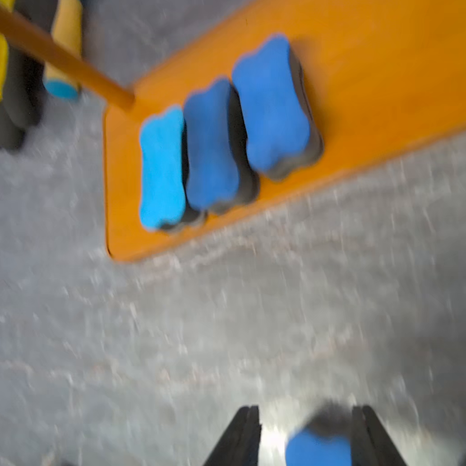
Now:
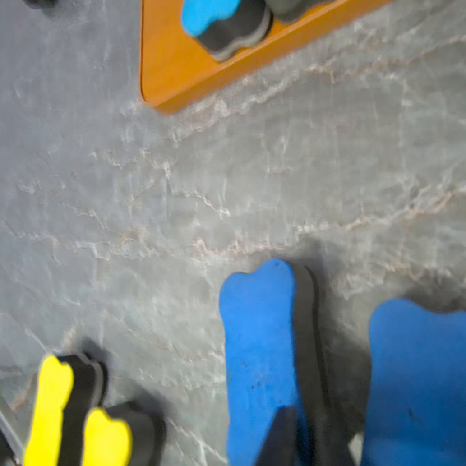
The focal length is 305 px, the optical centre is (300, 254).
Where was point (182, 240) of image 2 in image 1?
[150, 371]
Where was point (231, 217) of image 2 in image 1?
[188, 352]
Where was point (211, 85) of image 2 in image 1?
[166, 247]
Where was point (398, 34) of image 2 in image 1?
[294, 225]
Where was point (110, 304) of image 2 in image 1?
[87, 429]
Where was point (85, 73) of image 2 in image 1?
[53, 217]
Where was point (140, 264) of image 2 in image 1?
[114, 391]
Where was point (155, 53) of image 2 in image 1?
[118, 217]
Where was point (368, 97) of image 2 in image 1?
[278, 268]
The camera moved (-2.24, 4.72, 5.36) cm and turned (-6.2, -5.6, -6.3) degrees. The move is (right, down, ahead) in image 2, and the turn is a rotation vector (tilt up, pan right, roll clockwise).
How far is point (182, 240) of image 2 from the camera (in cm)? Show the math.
Match in image 1: (150, 371)
Lens distortion: small, but non-square pixels can throw off triangulation
Depth ≈ 16.6 cm
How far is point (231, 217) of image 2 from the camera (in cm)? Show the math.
Match in image 1: (188, 352)
Lens distortion: small, but non-square pixels can throw off triangulation
Depth ≈ 15.1 cm
